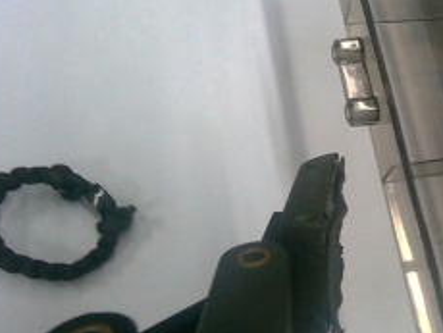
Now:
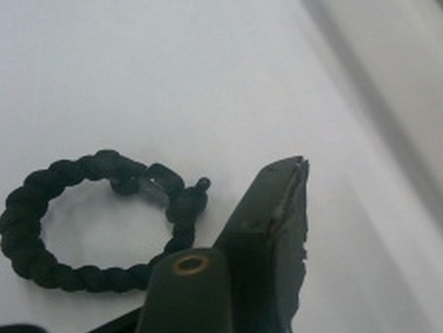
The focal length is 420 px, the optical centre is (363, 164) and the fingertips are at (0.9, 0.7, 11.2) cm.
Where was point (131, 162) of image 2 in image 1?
[79, 178]
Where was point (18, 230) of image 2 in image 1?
out of view
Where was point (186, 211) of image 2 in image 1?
[112, 228]
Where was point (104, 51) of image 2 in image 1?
[85, 59]
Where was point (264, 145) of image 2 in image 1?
[194, 177]
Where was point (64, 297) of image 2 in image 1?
[5, 277]
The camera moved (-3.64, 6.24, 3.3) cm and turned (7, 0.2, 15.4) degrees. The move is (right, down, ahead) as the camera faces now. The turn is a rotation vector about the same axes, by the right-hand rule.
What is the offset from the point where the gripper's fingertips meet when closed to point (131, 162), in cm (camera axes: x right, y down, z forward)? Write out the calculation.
Match in image 1: (79, 178)
Lens distortion: small
Corrected for the turn = (79, 178) rotated by (-7, -0.2, -15.4) degrees = (92, 307)
Shift in y = 307 - 162 = 145 px
Pixels from centre = 307 - 164 = 143 px
Depth = (focal length * move down - pixels from centre * move ahead) / shift = (420 * 6.24 - 143 * 3.3) / 145 = (2620.8 - 471.9) / 145 = 2148.9 / 145 = 14.8 cm
Right of the camera = (x - centre x) * depth / focal length = (131 - 363) * 14.8 / 420 = -8.2 cm
Down from the camera = (y - centre y) * depth / focal length = (162 - 164) * 14.8 / 420 = -0.1 cm
Offset = (right, down, depth) - fingertips = (-8.2, -0.1, 14.8) - (0.9, 0.7, 11.2) = (-9.1, -0.8, 3.6) cm
Between the fingers? no
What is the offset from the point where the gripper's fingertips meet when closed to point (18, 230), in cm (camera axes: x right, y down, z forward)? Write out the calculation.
Match in image 1: out of view, so can't triangulate
Depth by eye ~ 13.1 cm
Right of the camera = (x - centre x) * depth / focal length = (18 - 363) * 13.1 / 420 = -10.8 cm
Down from the camera = (y - centre y) * depth / focal length = (230 - 164) * 13.1 / 420 = 2.1 cm
Offset = (right, down, depth) - fingertips = (-10.8, 2.1, 13.1) - (0.9, 0.7, 11.2) = (-11.7, 1.4, 1.9) cm
Between the fingers? no
